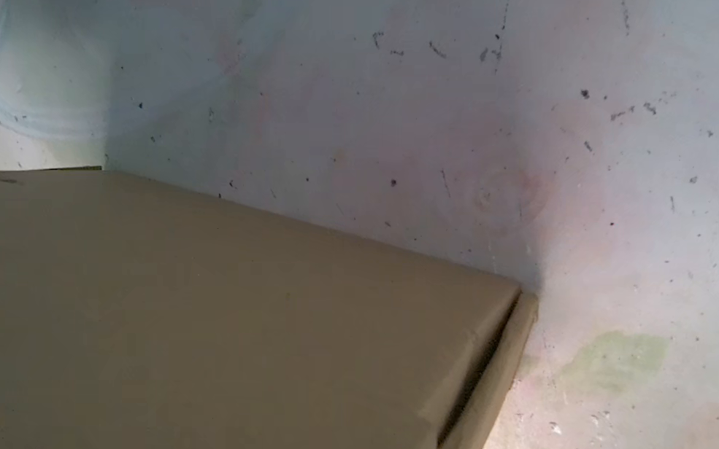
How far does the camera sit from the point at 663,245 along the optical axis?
0.212m

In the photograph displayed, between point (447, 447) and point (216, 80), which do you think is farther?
point (216, 80)

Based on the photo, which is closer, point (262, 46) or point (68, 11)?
point (262, 46)

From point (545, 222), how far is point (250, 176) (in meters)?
0.167

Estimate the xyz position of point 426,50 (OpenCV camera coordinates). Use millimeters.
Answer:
(33, -74, 252)

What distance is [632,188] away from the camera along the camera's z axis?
217 mm

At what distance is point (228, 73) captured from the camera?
301 mm

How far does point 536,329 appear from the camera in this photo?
23.8 cm

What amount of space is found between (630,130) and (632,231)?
4.1cm

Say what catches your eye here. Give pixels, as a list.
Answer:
- box (133, 335)

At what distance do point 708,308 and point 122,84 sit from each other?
1.129ft

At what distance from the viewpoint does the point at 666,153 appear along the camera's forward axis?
0.690 feet

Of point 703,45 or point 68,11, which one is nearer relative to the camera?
point 703,45

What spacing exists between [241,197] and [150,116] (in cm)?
7.8

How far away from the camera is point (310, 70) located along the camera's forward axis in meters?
0.279

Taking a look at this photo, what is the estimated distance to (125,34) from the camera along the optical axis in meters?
0.330

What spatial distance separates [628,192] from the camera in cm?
21.7

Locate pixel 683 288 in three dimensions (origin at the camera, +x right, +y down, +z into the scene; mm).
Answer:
(144, 27, 210)
